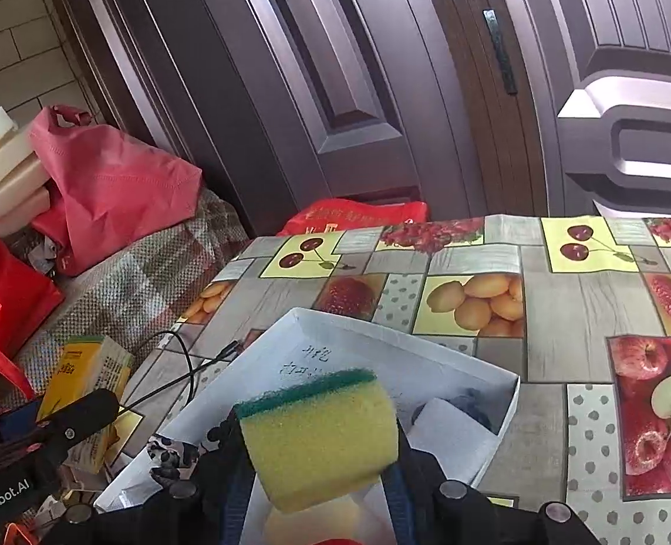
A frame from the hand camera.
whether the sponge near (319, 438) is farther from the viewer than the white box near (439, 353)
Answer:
No
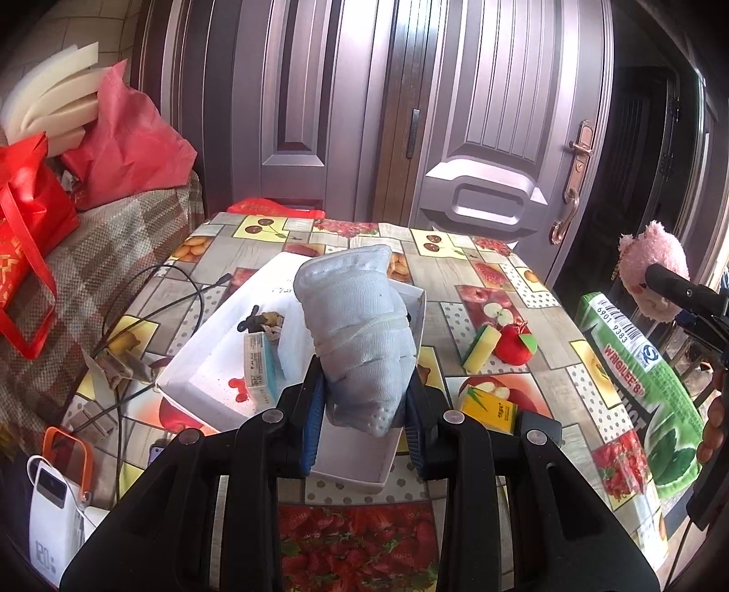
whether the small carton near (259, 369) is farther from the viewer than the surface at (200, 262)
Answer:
No
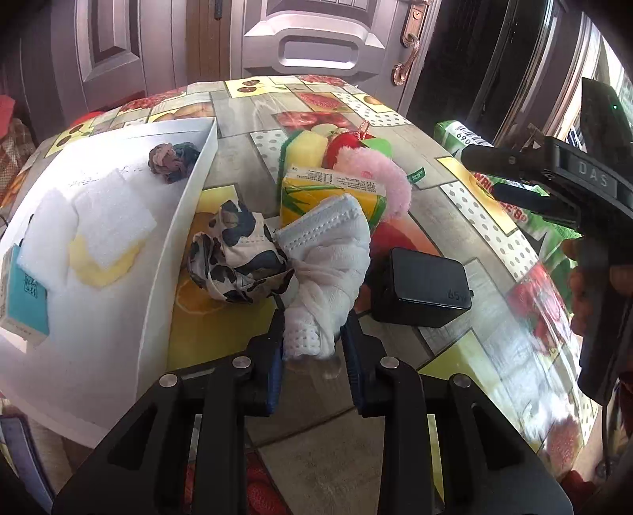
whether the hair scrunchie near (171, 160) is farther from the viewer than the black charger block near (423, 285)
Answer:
Yes
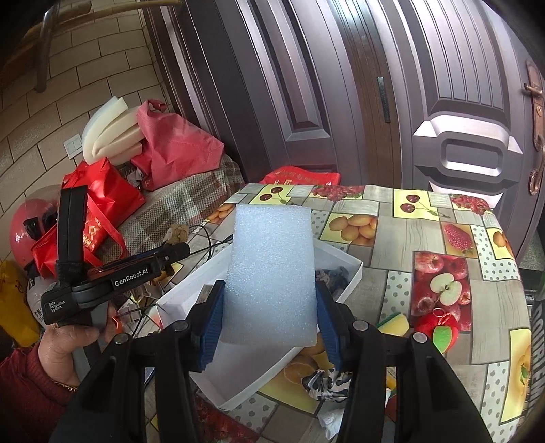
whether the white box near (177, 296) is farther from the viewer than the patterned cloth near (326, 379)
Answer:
Yes
